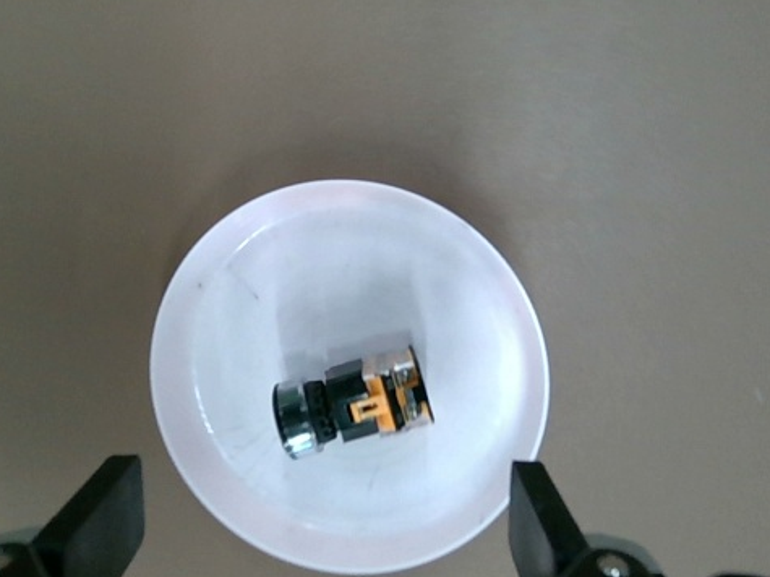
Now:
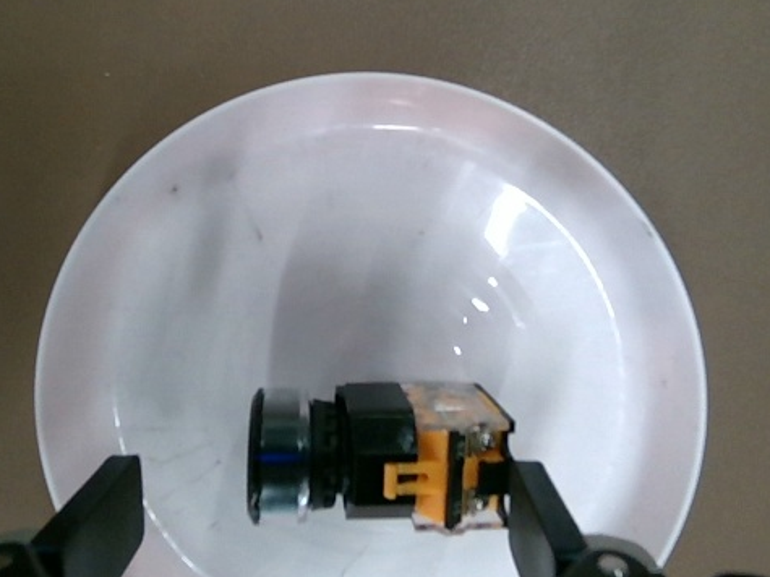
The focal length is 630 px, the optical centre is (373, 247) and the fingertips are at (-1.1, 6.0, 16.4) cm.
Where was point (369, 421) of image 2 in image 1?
[336, 384]
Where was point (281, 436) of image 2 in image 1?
[290, 408]
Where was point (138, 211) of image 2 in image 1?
[183, 304]
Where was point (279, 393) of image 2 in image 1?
[287, 383]
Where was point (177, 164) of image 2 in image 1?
[197, 271]
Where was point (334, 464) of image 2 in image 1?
[324, 413]
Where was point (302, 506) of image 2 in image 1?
[314, 442]
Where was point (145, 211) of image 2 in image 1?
[187, 303]
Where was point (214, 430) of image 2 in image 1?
[268, 418]
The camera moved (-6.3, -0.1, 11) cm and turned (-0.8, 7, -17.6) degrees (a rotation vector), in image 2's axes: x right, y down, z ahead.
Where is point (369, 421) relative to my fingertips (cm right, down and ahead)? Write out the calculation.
In image 1: (336, 384)
Lens distortion: small
Corrected for the turn = (336, 384) rotated by (0.8, -7, 17.6) degrees = (220, 348)
Parallax in x = 220 - 369 = -149 px
Pixels from centre = 220 - 373 = -153 px
Depth = (focal length * move right - pixels from centre * move ahead) / parallax = (630 * (-6.3) - (-153) * 11) / (-149) = (-3969 - (-1683)) / (-149) = -2286 / (-149) = 15.3 cm
Right of the camera = (x - centre x) * depth / focal length = (369 - 373) * 15.3 / 630 = -0.1 cm
Down from the camera = (y - centre y) * depth / focal length = (421 - 247) * 15.3 / 630 = 4.2 cm
Offset = (right, down, depth) - fingertips = (-0.1, 4.2, 15.3) - (-1.1, 6.0, 16.4) = (1.0, -1.8, -1.1) cm
Would the fingertips close on that exact spot? maybe
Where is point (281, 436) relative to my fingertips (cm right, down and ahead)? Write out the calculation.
In image 1: (290, 408)
Lens distortion: small
Corrected for the turn = (290, 408) rotated by (0.8, -7, 17.6) degrees = (166, 358)
Parallax in x = 166 - 281 = -115 px
Pixels from centre = 166 - 373 = -207 px
Depth = (focal length * move right - pixels from centre * move ahead) / parallax = (630 * (-6.3) - (-207) * 11) / (-115) = (-3969 - (-2277)) / (-115) = -1692 / (-115) = 14.7 cm
Right of the camera = (x - centre x) * depth / focal length = (281 - 373) * 14.7 / 630 = -2.1 cm
Down from the camera = (y - centre y) * depth / focal length = (436 - 247) * 14.7 / 630 = 4.4 cm
Offset = (right, down, depth) - fingertips = (-2.1, 4.4, 14.7) - (-1.1, 6.0, 16.4) = (-1.0, -1.6, -1.7) cm
Would the fingertips close on that exact spot? maybe
